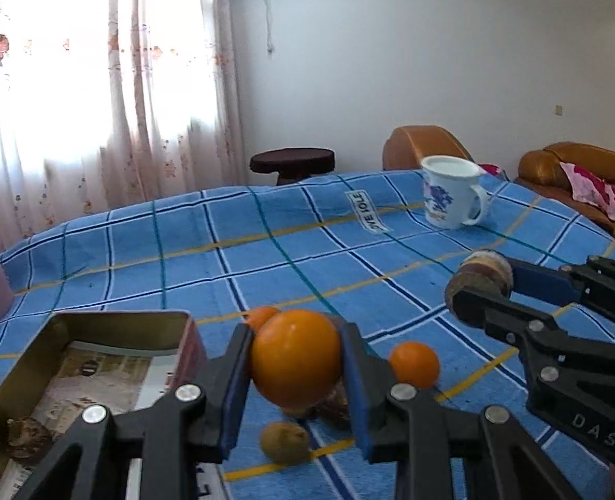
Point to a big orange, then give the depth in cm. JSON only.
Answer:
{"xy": [296, 357], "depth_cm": 9.9}

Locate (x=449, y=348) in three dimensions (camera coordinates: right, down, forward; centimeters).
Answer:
(11.8, 8.1, 23.4)

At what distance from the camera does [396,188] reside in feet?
1.71

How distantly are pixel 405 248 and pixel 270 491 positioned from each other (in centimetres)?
33.3

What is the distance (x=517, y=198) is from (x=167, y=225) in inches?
21.80

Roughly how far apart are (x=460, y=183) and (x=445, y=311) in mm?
227

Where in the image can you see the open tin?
[19,395]

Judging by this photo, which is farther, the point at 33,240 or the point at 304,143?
the point at 304,143

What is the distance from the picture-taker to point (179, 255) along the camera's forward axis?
403 mm

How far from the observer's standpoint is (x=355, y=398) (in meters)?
0.08

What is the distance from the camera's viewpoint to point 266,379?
0.323 feet

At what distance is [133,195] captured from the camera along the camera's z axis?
4.242 ft

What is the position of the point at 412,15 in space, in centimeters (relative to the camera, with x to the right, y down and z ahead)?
(85.4, -186.7, 192.0)

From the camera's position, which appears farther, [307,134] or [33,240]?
[307,134]

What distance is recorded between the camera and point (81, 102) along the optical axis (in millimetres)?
939

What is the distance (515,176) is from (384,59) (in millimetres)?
1495

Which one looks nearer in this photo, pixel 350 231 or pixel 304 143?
pixel 350 231

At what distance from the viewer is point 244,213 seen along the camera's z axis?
1.475 feet

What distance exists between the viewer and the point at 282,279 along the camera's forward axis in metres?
0.35
